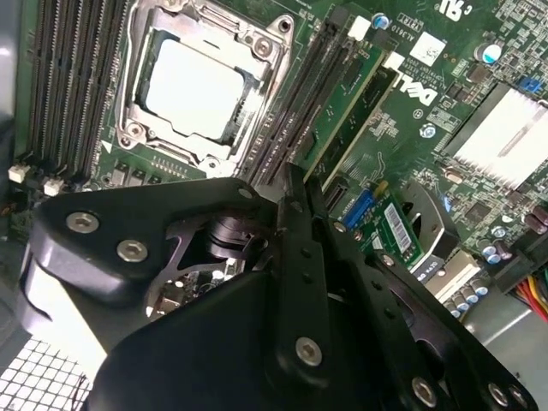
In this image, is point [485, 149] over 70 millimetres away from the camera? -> yes
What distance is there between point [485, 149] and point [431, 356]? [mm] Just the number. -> 122
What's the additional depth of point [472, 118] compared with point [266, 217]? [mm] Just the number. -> 49
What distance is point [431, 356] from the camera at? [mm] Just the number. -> 98
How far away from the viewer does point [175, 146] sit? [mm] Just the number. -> 193
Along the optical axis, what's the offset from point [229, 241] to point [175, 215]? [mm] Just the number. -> -23
